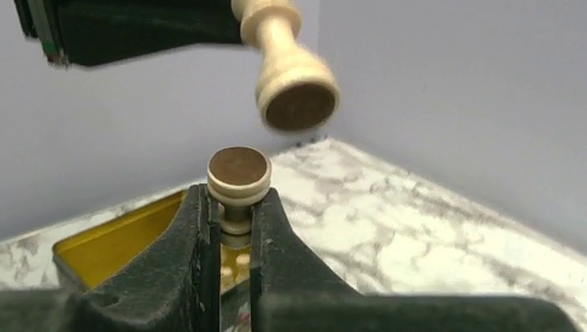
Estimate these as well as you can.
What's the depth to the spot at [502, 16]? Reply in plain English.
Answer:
About 58.9 cm.
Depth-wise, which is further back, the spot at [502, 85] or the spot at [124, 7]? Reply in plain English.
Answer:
The farther one is the spot at [502, 85].
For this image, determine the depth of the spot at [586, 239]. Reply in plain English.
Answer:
The spot at [586, 239] sits about 59.6 cm away.
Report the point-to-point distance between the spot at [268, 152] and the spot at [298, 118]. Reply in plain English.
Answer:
That's roughly 74.1 cm.
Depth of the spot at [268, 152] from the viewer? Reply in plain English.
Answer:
That's 85.4 cm.
